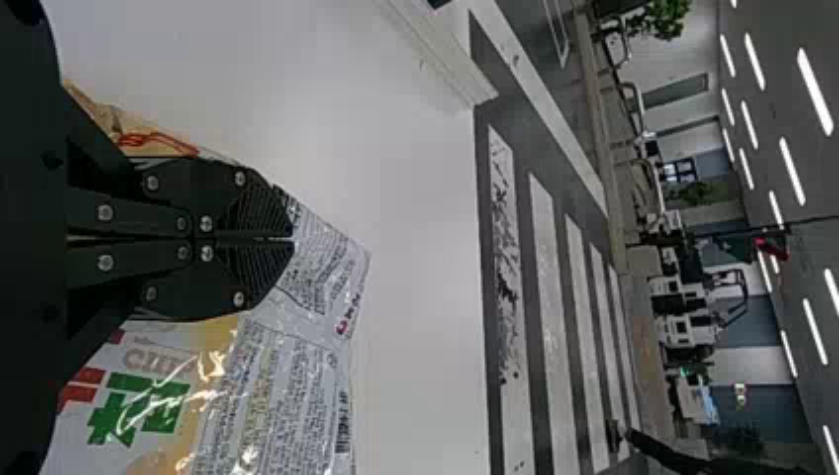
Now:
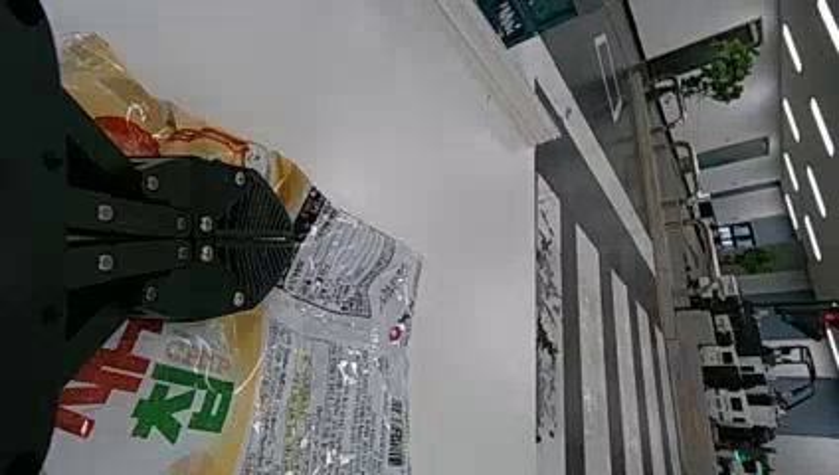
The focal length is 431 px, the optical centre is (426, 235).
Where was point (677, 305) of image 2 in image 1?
[628, 242]
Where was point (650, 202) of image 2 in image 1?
[598, 144]
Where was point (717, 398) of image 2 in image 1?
[665, 324]
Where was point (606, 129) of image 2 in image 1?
[554, 73]
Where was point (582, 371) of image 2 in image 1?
[542, 313]
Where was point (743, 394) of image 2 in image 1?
[686, 318]
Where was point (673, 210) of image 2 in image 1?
[621, 151]
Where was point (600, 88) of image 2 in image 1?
[546, 31]
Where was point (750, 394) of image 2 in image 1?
[693, 317]
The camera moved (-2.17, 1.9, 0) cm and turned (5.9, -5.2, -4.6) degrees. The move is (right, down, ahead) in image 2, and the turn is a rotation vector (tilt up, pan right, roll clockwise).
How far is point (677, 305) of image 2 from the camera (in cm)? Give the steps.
Match in image 1: (628, 242)
Lens distortion: small
Without the rotation = (628, 242) rotated by (-5.9, 5.2, 4.6) degrees = (677, 307)
Shift in y = 307 - 305 = 2 px, too small to triangulate
Depth by eye ≈ 593.0 cm
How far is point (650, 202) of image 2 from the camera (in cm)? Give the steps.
Match in image 1: (598, 144)
Lens distortion: small
Without the rotation = (598, 144) rotated by (-5.9, 5.2, 4.6) degrees = (647, 203)
Shift in x = 647 - 650 = -3 px, too small to triangulate
Depth by eye ≈ 639.6 cm
